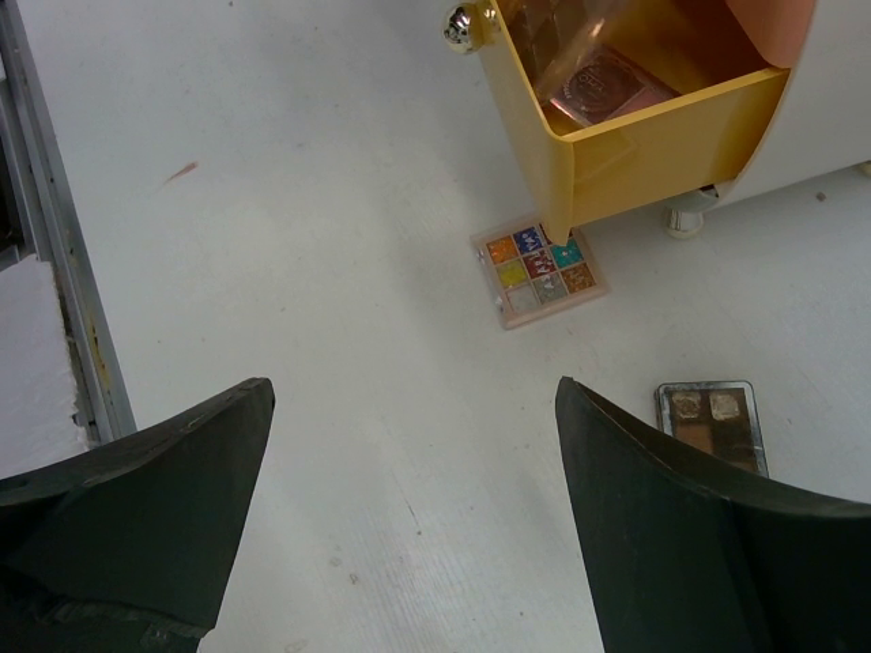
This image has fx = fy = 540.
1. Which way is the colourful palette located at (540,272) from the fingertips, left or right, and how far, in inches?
right by 3 inches
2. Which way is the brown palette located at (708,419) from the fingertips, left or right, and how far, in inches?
right by 6 inches
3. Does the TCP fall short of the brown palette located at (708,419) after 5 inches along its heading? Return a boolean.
false
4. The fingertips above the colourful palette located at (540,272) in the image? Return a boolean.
false
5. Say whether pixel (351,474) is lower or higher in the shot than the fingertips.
lower
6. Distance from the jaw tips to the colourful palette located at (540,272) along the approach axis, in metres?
about 0.17 metres
